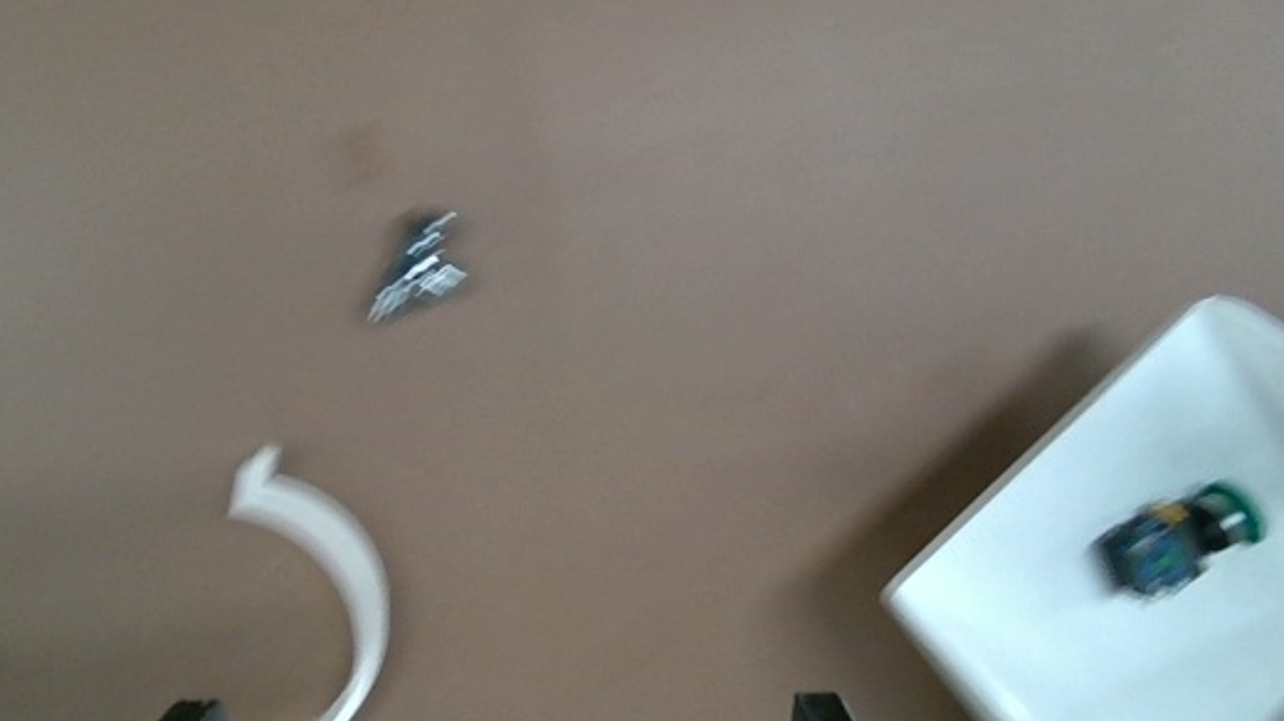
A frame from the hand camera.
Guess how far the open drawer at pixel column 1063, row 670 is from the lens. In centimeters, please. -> About 60.6 centimeters.
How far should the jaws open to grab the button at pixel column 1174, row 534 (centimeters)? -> About 5.0 centimeters.
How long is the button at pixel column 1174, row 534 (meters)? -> About 0.093 meters.
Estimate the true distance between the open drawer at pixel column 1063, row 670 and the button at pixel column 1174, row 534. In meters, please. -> About 0.110 meters.
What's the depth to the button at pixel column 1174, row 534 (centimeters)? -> About 57.9 centimeters.
